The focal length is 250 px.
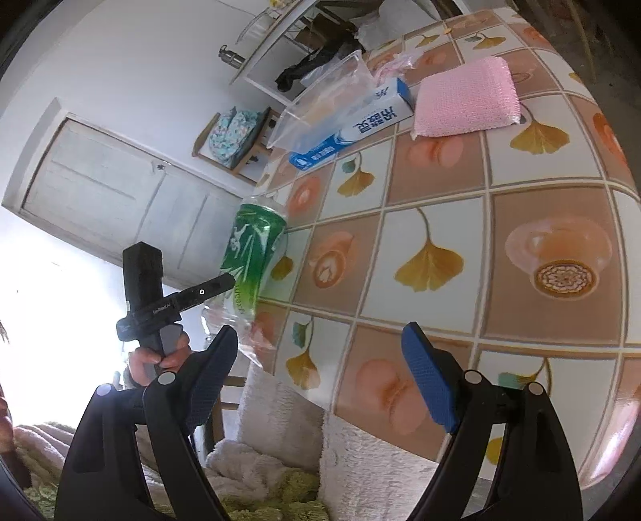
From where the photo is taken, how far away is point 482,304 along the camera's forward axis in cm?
11.9

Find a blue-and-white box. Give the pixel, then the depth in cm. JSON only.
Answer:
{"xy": [361, 128], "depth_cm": 26.4}

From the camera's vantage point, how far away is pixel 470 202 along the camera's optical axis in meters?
0.146

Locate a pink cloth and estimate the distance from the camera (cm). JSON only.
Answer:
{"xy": [467, 100], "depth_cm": 13.9}

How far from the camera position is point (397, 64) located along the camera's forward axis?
23.7cm

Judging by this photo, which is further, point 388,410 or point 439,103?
point 439,103

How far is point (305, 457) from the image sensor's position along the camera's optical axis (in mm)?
251

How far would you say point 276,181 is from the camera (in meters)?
0.448

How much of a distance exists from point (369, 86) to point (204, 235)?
1.771 metres

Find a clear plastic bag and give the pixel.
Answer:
[321, 100]

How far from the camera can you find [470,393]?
6.2cm

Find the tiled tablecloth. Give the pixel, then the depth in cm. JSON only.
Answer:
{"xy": [441, 249], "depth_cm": 15.4}

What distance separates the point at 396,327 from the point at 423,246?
0.061 metres

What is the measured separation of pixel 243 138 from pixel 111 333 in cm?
156.0

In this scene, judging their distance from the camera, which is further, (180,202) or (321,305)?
(180,202)

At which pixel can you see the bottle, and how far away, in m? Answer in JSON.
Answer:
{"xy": [250, 257], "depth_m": 0.298}

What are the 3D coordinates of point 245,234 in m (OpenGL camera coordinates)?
(-0.091, 0.040, -0.306)

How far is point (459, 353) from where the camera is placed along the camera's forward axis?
119 mm

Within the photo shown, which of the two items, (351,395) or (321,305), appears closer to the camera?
(351,395)

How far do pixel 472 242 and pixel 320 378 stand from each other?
15.7cm

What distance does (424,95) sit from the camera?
0.599 feet

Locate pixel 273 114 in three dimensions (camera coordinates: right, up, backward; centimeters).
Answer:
(-28.3, 97.3, -136.9)
